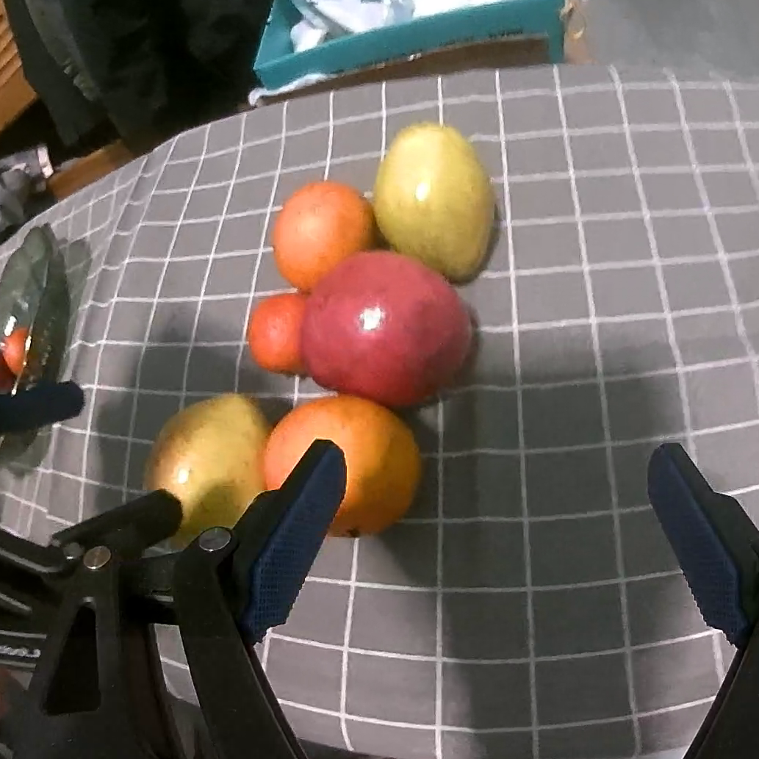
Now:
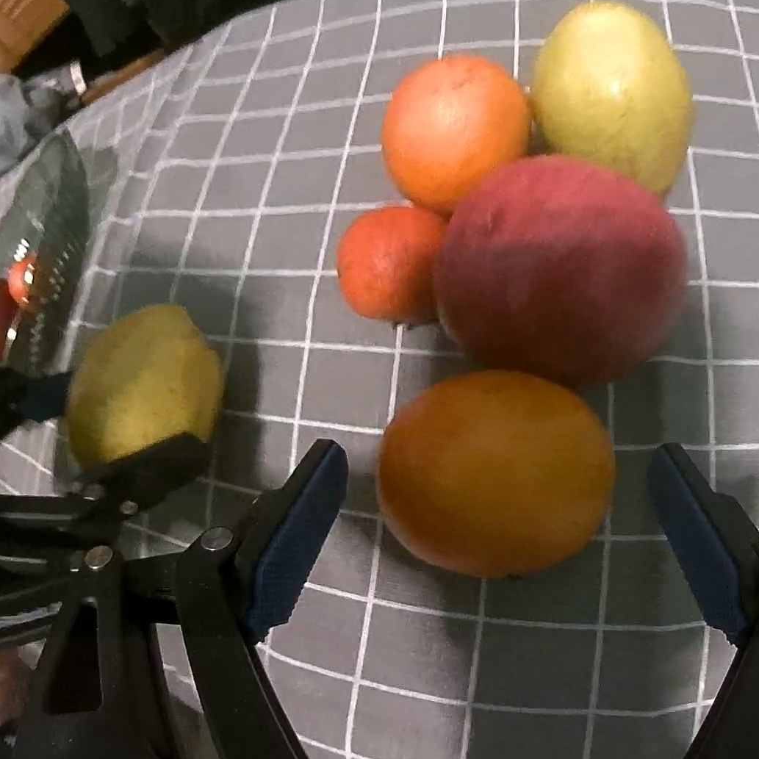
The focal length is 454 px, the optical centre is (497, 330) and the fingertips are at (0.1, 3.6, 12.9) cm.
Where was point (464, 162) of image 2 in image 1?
[319, 261]
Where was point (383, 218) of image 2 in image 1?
[272, 302]
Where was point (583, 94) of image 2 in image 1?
[397, 202]
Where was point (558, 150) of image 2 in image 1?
[388, 244]
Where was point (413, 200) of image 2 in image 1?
[297, 288]
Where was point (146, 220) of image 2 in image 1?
[118, 304]
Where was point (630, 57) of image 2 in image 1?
[429, 170]
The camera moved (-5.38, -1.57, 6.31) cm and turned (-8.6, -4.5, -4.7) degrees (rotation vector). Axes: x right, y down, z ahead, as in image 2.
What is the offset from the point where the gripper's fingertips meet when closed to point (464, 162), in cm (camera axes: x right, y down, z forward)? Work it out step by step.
Same point in image 1: (319, 261)
Lens distortion: too large to triangulate
Depth by eye ≈ 13.9 cm
Right of the camera ≈ -1.1 cm
Down from the camera ≈ -5.4 cm
Offset = (right, down, depth) − fingertips = (-1.1, -5.4, 13.9) − (0.1, 3.6, 12.9) = (-1.2, -9.0, 1.0) cm
Between the fingers? no
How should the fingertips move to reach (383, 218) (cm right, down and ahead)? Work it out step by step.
Same point in image 1: (272, 302)
Lens distortion: too large to triangulate
Depth by eye ≈ 14.5 cm
Right of the camera ≈ -3.8 cm
Down from the camera ≈ -3.7 cm
Offset = (right, down, depth) − fingertips = (-3.8, -3.7, 14.5) − (0.1, 3.6, 12.9) = (-3.9, -7.3, 1.6) cm
Between the fingers? no
